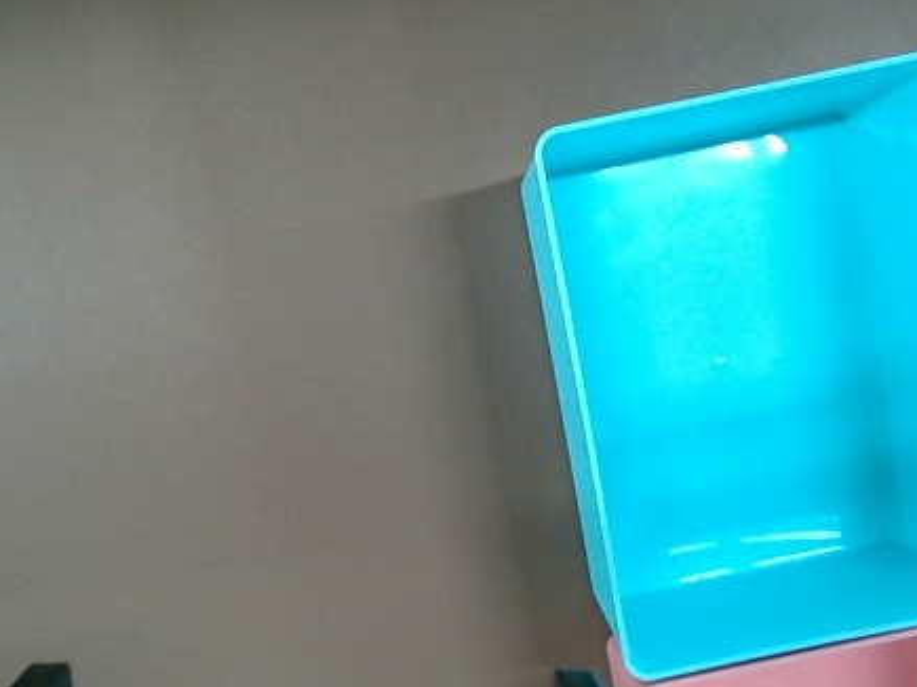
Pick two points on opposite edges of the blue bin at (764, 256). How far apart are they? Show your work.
Actual size ≈ 32.3 cm
Edge pixels: (739, 91), (837, 639)
Size in the image = √((837 - 739)² + (639 - 91)²) = 557 px
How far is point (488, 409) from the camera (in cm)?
55.9
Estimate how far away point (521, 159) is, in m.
0.54
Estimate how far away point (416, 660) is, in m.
0.58
